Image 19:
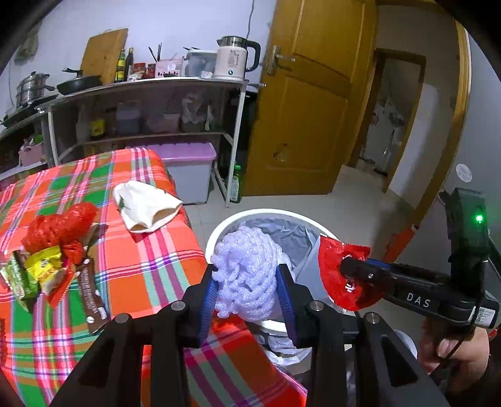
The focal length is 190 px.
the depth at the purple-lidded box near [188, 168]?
37.5 inches.

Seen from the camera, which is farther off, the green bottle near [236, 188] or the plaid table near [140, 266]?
The green bottle.

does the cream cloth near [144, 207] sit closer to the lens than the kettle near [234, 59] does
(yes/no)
Yes.

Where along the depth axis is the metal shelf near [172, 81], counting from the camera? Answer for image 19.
25.2 inches.

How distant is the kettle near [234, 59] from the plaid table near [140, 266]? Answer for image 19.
34.8 inches.

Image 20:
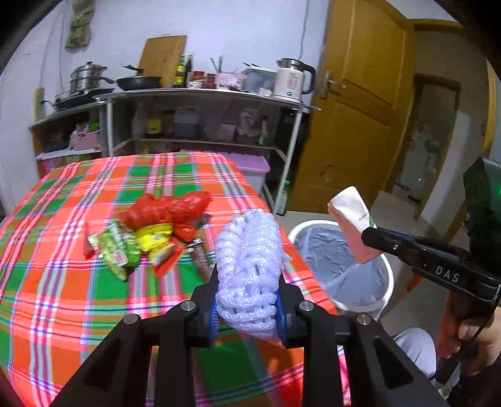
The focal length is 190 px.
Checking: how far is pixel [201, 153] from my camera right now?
20.2 inches.

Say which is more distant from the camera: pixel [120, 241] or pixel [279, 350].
Pixel [120, 241].

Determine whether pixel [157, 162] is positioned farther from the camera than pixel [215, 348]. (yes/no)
Yes.

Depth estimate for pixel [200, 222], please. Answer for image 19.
40.7 inches.

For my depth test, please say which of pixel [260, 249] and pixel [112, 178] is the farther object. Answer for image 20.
Pixel [112, 178].

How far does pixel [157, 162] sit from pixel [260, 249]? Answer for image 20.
17.8 inches.

